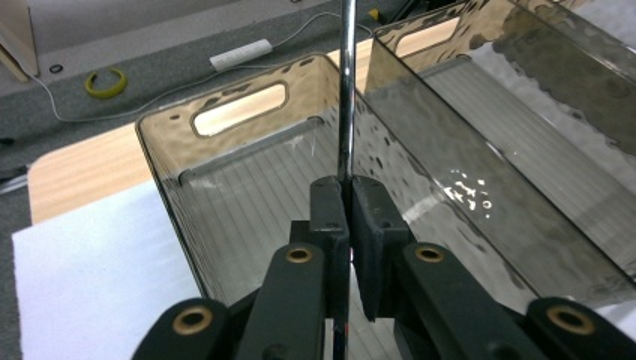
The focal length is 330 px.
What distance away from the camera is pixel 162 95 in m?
1.26

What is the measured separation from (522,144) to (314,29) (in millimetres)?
1391

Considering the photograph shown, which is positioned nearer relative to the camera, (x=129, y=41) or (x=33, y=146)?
(x=33, y=146)

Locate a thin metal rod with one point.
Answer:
(345, 90)

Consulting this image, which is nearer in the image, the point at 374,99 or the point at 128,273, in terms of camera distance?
the point at 128,273

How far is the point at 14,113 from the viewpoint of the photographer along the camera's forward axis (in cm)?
120.4

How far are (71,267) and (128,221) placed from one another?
1.99 inches

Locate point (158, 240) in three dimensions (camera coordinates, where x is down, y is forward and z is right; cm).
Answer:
(4.8, 25.9, -12.8)

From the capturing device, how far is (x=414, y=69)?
364mm

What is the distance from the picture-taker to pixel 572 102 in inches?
12.00

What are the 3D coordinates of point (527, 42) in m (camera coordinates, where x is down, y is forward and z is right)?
(-0.136, 0.319, 0.207)

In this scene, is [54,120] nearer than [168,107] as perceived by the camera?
No

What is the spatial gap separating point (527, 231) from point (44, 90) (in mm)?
1652

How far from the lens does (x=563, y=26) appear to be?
296 mm

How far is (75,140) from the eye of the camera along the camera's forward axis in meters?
1.14

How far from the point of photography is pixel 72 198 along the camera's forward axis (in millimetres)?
300

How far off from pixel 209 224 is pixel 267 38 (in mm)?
1388

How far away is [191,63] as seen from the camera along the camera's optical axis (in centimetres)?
136.6
